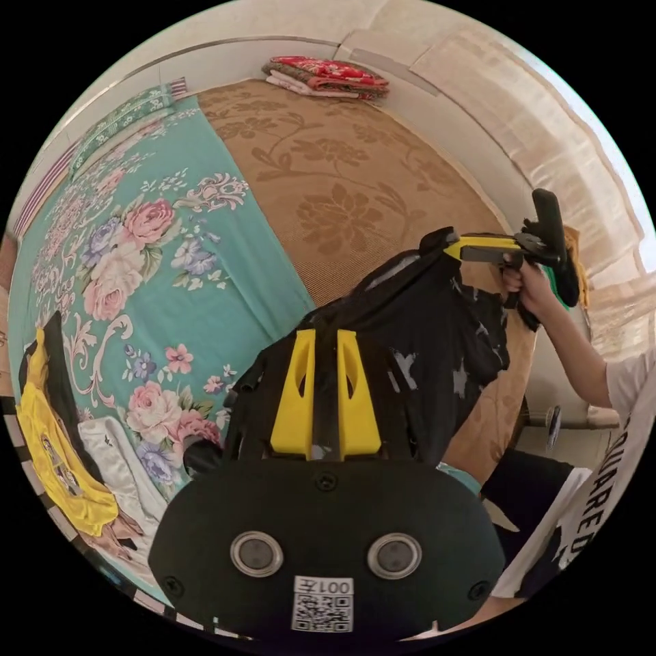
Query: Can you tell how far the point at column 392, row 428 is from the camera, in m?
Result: Around 0.068 meters.
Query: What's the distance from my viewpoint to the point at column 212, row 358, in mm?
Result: Maybe 188 millimeters.
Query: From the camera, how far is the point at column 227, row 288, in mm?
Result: Looks like 204 millimeters.
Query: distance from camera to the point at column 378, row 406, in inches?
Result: About 3.0 inches from the camera.
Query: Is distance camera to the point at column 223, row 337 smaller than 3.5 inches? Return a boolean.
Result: False
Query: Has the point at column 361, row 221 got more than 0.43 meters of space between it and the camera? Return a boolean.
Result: False
